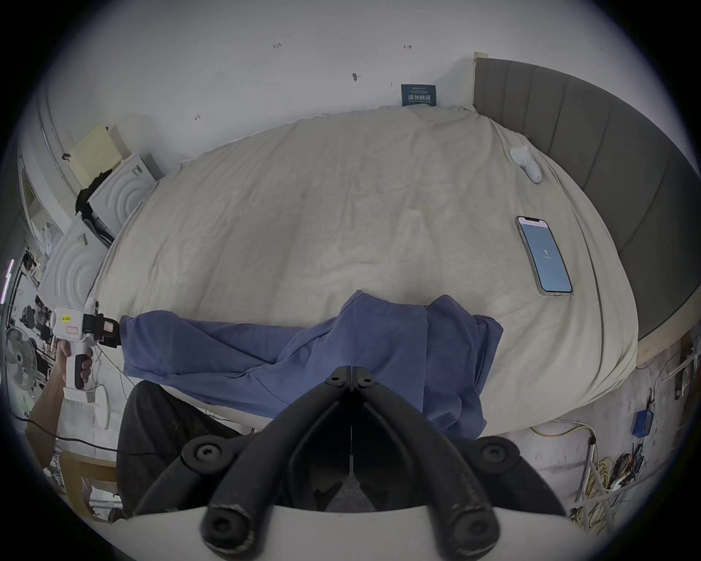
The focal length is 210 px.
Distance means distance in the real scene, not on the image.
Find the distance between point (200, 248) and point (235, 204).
about 13.3 centimeters
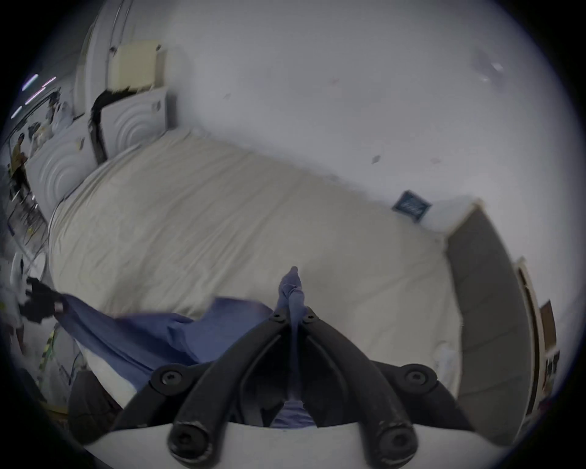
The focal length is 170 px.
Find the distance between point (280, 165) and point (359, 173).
about 41.7 centimeters
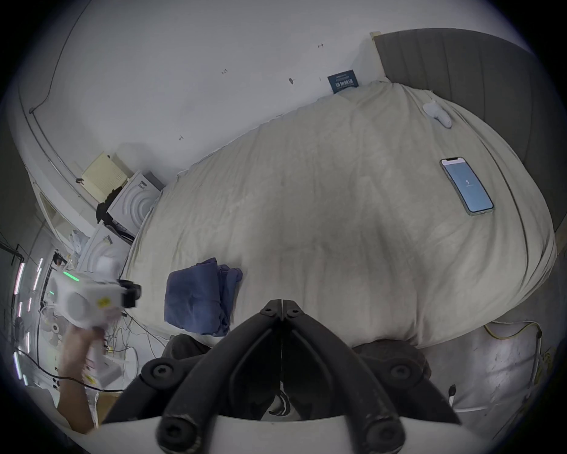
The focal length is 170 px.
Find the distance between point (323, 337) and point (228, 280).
about 30.4 centimeters
